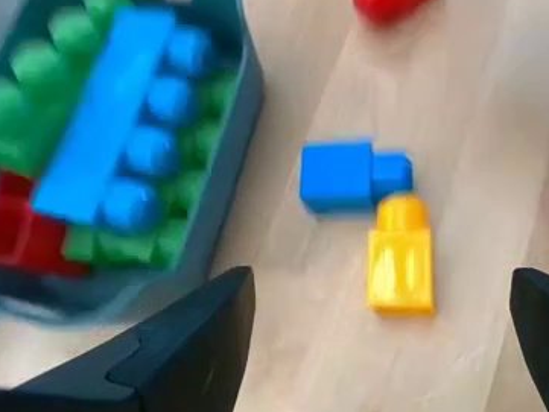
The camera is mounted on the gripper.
Query: In this image, which is closer: point (327, 247) or point (130, 374)?
Result: point (130, 374)
Query: What's the range from the camera to point (79, 47)? Measure in cm.
Result: 28.6 centimetres
Query: Point (178, 236) — depth? Measure in cm.
Result: 27.8 centimetres
Query: the depth at point (491, 85)? Measure in cm.
Result: 27.6 centimetres
Query: Does the gap between the lens and point (130, 213) exceed 10 centimetres? Return a boolean.
Result: true
